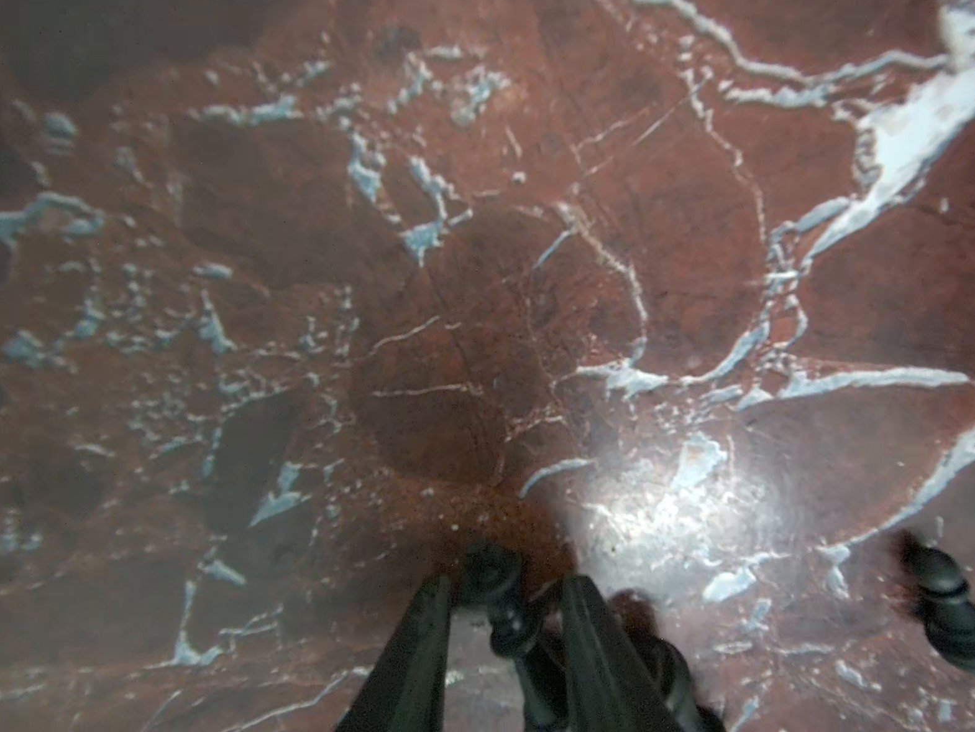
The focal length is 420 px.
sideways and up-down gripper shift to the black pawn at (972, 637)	Right: 107 mm; down: 9 mm
